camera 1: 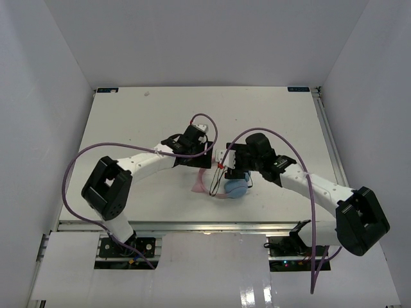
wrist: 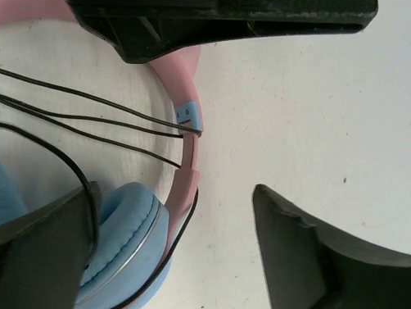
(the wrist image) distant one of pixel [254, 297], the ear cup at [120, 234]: pixel [254, 297]
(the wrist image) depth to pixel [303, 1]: 10.3 cm
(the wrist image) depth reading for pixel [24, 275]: 7.9 cm
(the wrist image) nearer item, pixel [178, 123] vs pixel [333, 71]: pixel [178, 123]
